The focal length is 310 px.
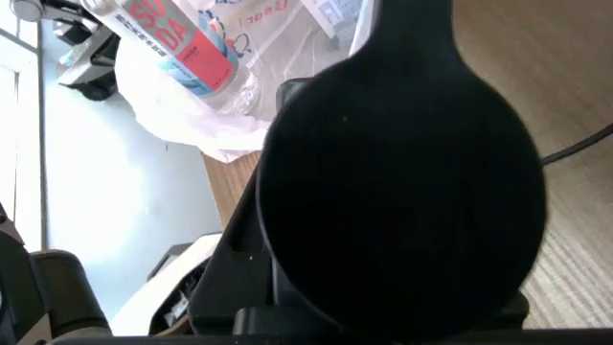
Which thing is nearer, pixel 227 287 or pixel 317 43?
pixel 227 287

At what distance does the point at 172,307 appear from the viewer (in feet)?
3.06

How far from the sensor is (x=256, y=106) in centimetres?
32.9

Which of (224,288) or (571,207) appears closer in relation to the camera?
(224,288)

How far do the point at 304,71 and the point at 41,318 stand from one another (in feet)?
1.41

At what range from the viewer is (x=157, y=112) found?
0.29 meters

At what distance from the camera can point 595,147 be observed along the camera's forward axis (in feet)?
0.61

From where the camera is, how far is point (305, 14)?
1.132ft

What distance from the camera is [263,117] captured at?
0.33 meters

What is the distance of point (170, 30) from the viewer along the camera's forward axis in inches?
9.17

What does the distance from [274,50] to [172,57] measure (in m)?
0.13

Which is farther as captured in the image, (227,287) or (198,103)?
(198,103)

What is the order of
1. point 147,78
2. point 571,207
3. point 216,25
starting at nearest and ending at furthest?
point 571,207, point 147,78, point 216,25

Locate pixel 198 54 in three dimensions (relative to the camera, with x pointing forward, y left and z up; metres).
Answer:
(0.257, 0.087, 0.096)

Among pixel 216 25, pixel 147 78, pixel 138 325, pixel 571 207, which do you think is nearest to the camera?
pixel 571 207

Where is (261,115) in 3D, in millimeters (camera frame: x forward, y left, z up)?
(326, 46, 58)

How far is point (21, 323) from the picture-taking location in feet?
1.17

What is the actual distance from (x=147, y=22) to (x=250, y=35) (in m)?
0.17

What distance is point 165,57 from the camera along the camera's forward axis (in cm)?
24.8

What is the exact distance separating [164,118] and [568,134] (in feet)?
1.01

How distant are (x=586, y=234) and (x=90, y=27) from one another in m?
2.03

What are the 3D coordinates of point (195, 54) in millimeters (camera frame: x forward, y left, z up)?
(256, 89, 96)

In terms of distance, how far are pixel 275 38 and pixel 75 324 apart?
46.0 centimetres
